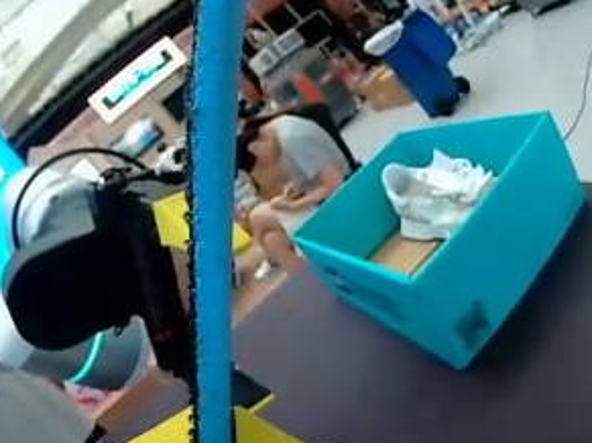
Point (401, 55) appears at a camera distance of 331 centimetres.
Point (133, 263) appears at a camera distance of 24 centimetres.
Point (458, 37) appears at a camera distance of 474 centimetres.
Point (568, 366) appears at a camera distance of 34 centimetres.
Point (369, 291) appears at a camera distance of 54 centimetres.
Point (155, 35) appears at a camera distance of 649 centimetres.
